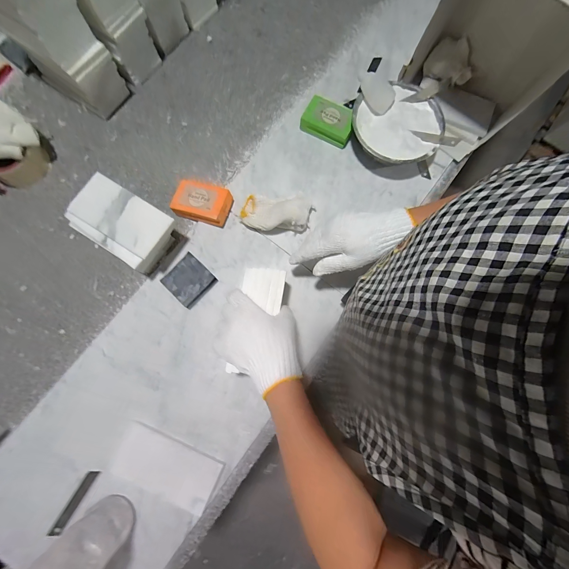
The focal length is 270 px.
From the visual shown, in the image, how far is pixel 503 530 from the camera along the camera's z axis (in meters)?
0.129

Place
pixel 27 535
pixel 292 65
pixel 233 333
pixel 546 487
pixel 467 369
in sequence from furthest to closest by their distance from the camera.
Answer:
pixel 292 65, pixel 27 535, pixel 233 333, pixel 467 369, pixel 546 487

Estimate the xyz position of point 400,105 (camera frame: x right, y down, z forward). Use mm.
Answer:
(217, -336, 506)

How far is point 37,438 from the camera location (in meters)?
0.423

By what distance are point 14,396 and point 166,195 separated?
418 mm

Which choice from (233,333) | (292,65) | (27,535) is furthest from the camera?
(292,65)

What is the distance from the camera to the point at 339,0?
2.031 ft

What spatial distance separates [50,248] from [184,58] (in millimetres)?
470

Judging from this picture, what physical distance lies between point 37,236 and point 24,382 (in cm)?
25.3

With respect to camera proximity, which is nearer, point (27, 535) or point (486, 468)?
point (486, 468)

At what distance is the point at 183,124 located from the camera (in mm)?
538

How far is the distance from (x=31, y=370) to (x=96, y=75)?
1.703 feet

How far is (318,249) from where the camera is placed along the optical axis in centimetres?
37.5

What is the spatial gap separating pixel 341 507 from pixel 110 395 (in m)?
0.379

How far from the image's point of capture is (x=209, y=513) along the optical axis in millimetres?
409

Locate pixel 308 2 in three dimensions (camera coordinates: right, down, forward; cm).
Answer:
(5.5, -64.6, 61.8)

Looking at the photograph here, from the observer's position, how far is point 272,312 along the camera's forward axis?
14.98 inches

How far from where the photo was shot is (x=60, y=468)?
41.1 cm

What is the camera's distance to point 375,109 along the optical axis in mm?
498

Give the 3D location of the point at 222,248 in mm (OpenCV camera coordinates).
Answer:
(-110, -63, 477)

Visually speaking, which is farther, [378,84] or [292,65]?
[292,65]

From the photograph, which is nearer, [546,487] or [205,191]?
[546,487]

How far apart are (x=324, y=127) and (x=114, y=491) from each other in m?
0.695
